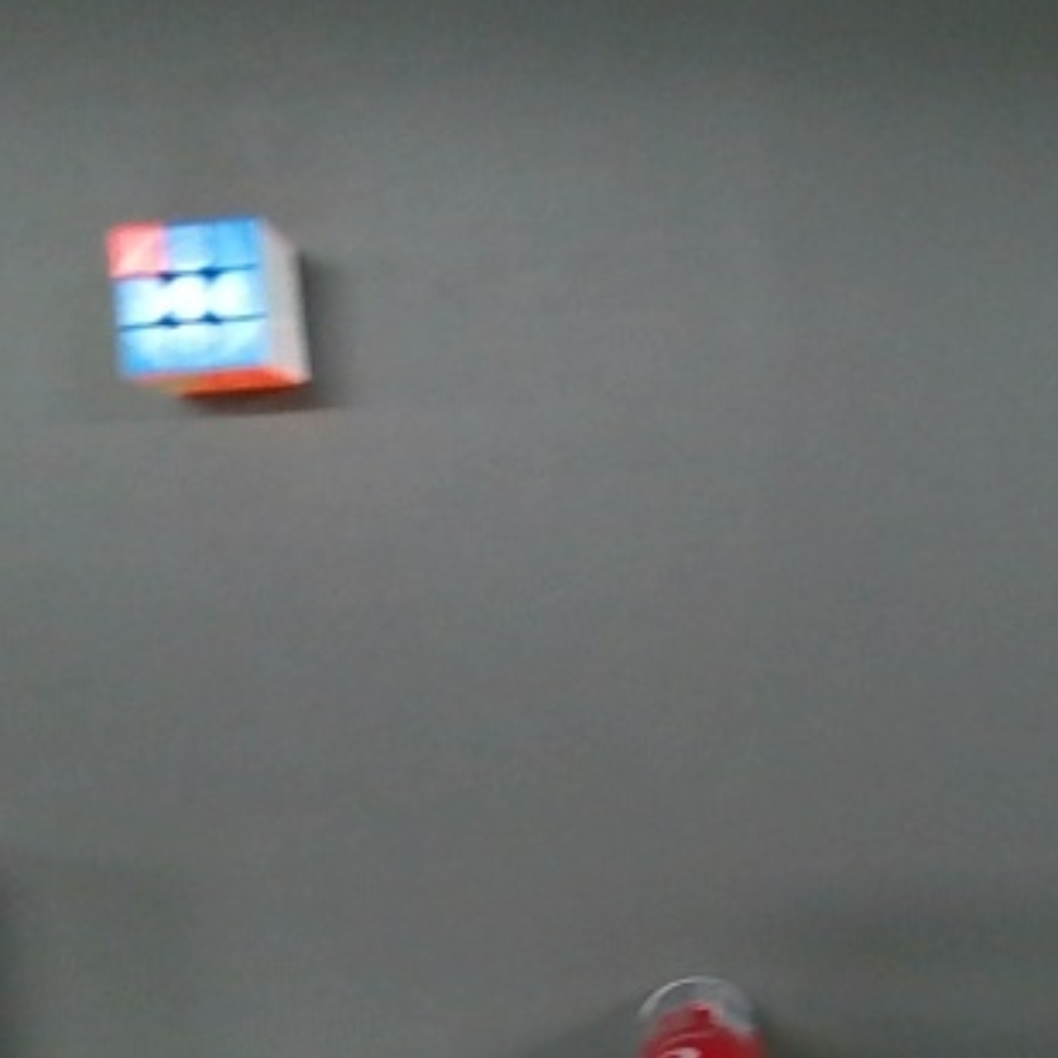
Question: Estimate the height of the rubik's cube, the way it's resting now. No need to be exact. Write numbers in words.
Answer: two inches

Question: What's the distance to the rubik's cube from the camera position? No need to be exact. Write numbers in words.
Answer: twenty inches

